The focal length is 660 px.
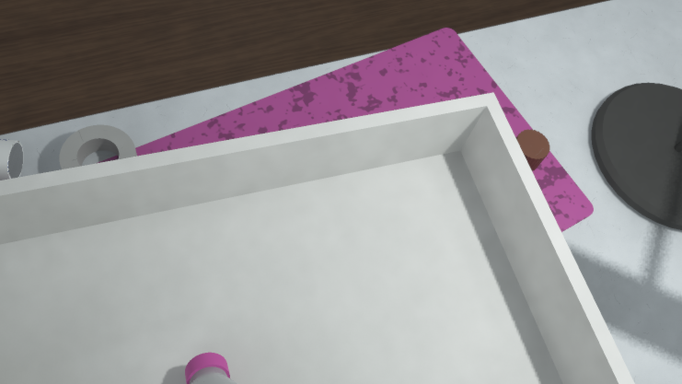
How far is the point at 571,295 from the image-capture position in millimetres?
481

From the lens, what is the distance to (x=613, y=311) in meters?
0.56

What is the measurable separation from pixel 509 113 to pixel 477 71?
0.06 m

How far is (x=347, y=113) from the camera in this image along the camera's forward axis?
1.998 feet

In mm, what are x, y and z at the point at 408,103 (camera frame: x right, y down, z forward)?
(64, -84, 625)

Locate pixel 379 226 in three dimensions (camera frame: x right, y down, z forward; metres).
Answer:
(0.033, 0.029, 0.557)

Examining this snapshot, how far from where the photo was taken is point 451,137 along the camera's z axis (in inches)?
22.65

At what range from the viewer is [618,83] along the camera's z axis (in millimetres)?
680

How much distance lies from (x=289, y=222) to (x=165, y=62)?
98.8cm

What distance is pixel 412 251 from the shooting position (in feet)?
1.80

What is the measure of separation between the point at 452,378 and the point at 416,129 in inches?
7.89

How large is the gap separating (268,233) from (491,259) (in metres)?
0.19

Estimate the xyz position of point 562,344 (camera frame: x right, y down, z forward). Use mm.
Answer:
(172, 119, 505)

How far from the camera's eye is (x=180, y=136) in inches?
22.50

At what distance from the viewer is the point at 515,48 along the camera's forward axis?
68.1 centimetres

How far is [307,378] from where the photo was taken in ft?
1.60
